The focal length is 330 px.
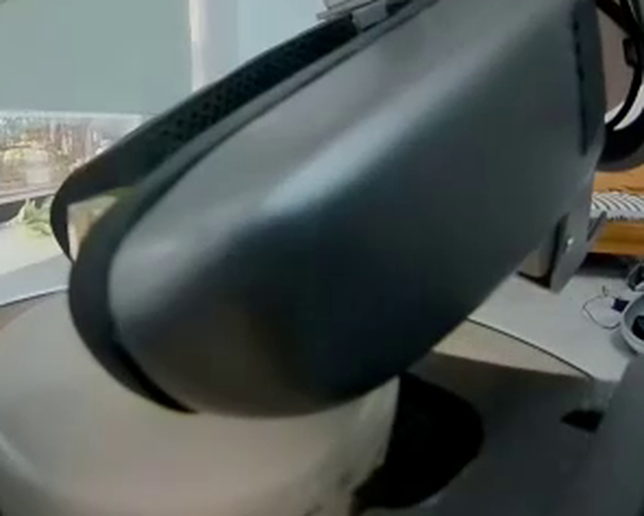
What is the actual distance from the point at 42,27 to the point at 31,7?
0.059 meters

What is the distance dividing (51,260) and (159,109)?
81.8 cm

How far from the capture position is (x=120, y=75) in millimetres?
788

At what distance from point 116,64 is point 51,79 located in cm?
27.7

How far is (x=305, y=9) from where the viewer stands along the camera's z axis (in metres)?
1.926

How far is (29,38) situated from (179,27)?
76.2cm

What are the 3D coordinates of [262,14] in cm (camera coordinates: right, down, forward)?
(-20.6, -118.9, 133.9)

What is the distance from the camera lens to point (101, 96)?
0.727m

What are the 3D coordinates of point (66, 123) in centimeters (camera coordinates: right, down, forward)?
(-78.8, -41.2, 75.4)

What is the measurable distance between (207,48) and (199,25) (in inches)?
4.89

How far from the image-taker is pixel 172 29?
100.2 cm

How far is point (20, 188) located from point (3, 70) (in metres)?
0.372

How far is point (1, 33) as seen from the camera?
360 mm

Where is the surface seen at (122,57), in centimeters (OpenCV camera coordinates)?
(-59.7, -63.9, 77.6)

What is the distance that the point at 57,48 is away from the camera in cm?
52.6

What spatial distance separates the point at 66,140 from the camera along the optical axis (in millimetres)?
774

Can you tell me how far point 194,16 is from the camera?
1135 millimetres

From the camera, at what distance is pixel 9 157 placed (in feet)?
1.929
